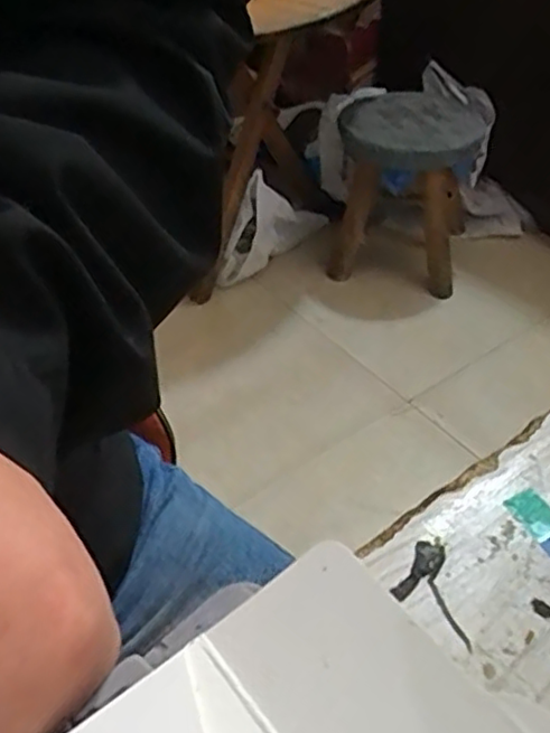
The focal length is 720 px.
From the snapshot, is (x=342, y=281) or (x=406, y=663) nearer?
(x=406, y=663)

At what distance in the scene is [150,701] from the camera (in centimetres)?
11.5

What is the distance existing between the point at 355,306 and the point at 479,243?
42.9cm

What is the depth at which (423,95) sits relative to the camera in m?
1.505

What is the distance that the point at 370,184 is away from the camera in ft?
4.760

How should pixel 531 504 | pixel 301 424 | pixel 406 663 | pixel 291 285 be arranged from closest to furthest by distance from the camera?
pixel 406 663 → pixel 531 504 → pixel 301 424 → pixel 291 285

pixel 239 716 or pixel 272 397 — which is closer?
pixel 239 716

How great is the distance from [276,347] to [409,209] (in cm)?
53.2

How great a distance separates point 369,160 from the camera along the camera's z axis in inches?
54.66

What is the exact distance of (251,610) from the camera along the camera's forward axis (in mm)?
122

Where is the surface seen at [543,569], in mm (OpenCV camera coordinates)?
(57, 43, 150)

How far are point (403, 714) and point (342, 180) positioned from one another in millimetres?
1501

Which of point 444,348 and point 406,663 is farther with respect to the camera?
point 444,348

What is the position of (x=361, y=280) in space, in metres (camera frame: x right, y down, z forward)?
(0.189, -0.189, 1.562)

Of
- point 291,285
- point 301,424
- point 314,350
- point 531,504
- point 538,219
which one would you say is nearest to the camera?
point 531,504

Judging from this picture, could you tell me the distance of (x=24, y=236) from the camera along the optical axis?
15.9cm

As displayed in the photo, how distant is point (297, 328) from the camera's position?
143.1 centimetres

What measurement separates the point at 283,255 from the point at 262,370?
12.61 inches

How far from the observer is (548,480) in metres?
0.168

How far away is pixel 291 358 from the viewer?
1367mm

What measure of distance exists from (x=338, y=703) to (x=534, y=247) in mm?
1754

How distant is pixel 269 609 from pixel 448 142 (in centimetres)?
139.9

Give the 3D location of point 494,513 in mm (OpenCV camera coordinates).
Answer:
(50, 33, 161)
